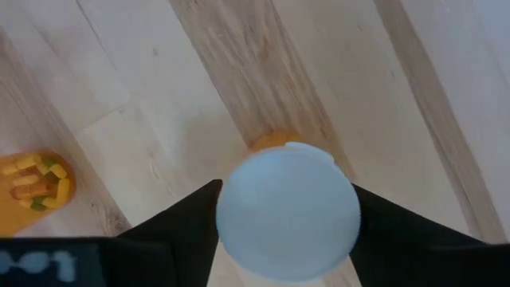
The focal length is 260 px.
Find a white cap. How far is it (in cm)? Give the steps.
Position in the image: (287, 210)
Opposite edges: (241, 165), (339, 264)
Size in the image = √((339 - 241)² + (264 - 165)²) = 139 px
True size ≈ 4.4 cm
Distance = focal length × true size / size in the image = 260 × 4.4 / 139 = 8.2 cm
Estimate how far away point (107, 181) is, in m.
0.152
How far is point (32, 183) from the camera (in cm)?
14.4
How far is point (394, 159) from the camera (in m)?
0.140
